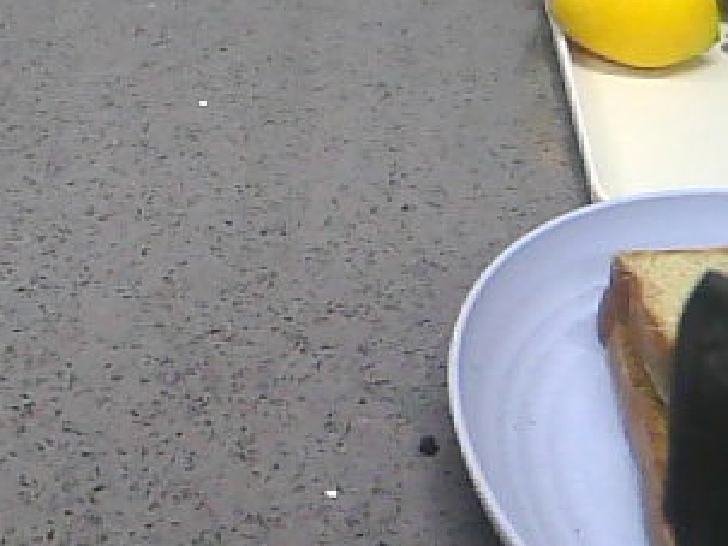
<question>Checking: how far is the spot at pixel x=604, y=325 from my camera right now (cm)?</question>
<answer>37.8</answer>
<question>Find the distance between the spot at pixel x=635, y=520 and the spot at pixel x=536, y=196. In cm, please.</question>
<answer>16.2</answer>
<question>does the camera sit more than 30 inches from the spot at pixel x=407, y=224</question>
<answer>no</answer>
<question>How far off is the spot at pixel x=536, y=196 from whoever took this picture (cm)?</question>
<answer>46.1</answer>
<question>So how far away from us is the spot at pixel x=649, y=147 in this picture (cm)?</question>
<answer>49.4</answer>
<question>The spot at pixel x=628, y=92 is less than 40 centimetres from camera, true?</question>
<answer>no</answer>
